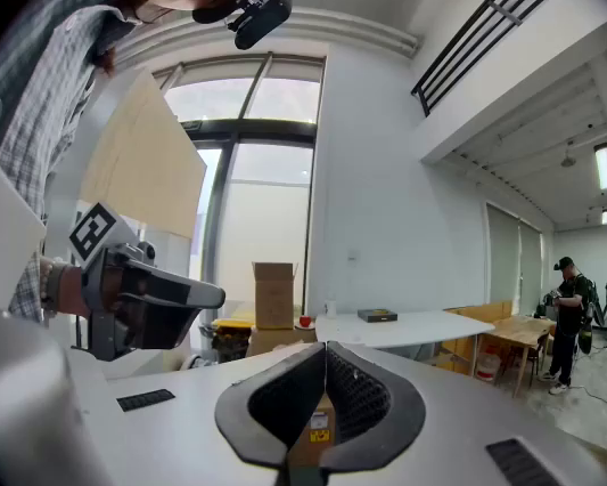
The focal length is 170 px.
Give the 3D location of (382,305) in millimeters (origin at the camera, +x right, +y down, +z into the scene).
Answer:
(703, 556, 1383)

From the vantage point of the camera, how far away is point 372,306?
54.25 inches

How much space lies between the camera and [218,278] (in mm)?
1676

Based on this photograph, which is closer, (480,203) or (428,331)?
(428,331)

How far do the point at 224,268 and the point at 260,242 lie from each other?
45.6cm

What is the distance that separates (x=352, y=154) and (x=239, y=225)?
134.7 cm

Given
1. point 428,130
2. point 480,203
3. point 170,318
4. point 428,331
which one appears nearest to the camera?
point 170,318

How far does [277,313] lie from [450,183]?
239.4 cm

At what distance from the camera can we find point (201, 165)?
1.38 metres

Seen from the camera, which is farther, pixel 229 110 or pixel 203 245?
pixel 229 110

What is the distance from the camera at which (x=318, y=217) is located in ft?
4.78

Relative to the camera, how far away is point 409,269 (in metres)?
1.45

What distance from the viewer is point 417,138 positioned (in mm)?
1663

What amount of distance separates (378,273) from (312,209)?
2.673 feet

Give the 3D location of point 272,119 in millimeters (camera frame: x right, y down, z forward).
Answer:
(-406, -1528, 1919)

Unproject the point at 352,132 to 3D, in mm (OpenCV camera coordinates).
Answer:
(486, -1169, 1622)

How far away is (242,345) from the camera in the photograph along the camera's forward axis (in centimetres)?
116.1

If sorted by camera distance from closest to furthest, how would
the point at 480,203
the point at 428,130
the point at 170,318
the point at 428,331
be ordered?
the point at 170,318 → the point at 428,331 → the point at 428,130 → the point at 480,203

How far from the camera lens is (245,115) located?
6.247 feet

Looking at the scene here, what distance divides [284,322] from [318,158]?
143.0 cm

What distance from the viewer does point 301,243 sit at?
1769mm

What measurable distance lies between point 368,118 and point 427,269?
5.915 ft

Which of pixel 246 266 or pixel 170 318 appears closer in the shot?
pixel 170 318
